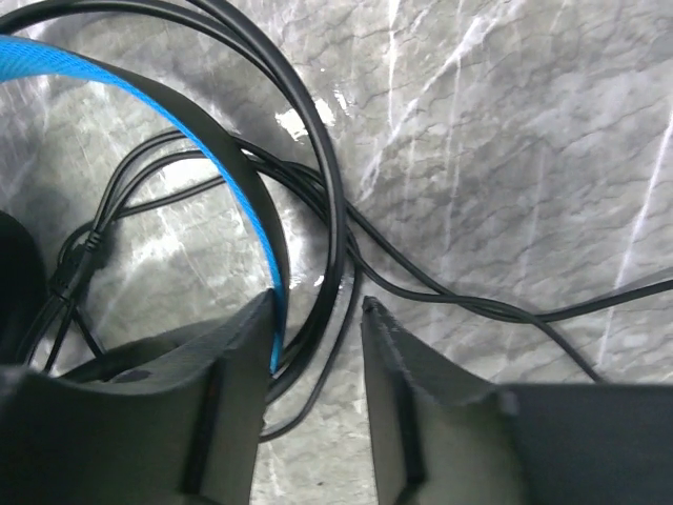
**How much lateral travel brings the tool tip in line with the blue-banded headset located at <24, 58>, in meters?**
Close to 0.105 meters to the left.

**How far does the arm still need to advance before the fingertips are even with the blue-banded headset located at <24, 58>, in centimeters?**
Estimated 6.2 centimeters.

